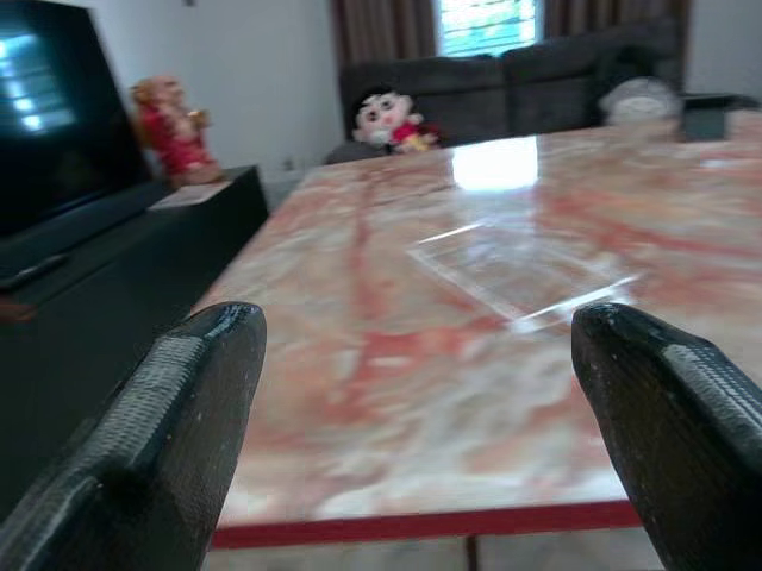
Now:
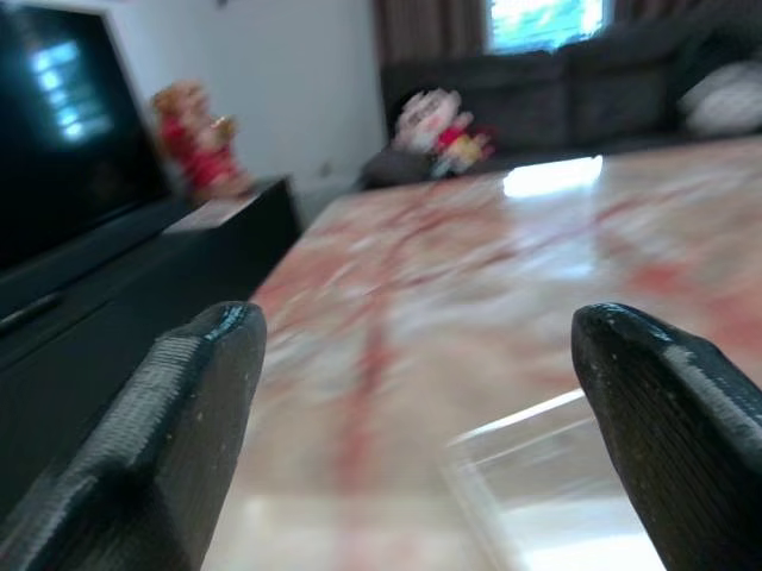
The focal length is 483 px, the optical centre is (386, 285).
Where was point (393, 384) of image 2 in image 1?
[374, 265]
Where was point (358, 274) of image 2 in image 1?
[340, 217]
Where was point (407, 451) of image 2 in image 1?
[387, 288]
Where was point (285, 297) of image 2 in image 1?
[285, 233]
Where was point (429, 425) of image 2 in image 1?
[399, 278]
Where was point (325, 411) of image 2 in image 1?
[331, 279]
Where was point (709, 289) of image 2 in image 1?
[577, 211]
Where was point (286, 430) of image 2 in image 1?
[307, 288]
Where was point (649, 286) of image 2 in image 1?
[541, 211]
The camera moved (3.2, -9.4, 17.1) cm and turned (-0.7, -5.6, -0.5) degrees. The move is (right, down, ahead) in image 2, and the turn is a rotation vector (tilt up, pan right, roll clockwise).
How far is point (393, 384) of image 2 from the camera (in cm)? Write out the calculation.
Match in image 1: (374, 265)
Lens distortion: small
Without the rotation = (374, 265) rotated by (0.7, 5.6, 0.5) degrees = (421, 259)
Shift in y = 259 - 384 = -125 px
Pixels from centre = 259 - 285 = -26 px
Depth = (focal length * move down - pixels from centre * move ahead) / shift = (483 * (-9.4) - (-26) * 17.1) / (-125) = (-4540.2 - (-444.6)) / (-125) = -4095.6 / (-125) = 32.8 cm
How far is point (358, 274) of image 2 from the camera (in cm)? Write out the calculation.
Match in image 1: (340, 217)
Lens distortion: small
Without the rotation = (340, 217) rotated by (0.7, 5.6, 0.5) degrees = (388, 211)
Shift in y = 211 - 274 = -63 px
Pixels from centre = 211 - 285 = -74 px
Depth = (focal length * move down - pixels from centre * move ahead) / shift = (483 * (-9.4) - (-74) * 17.1) / (-63) = (-4540.2 - (-1265.4)) / (-63) = -3274.8 / (-63) = 52.0 cm
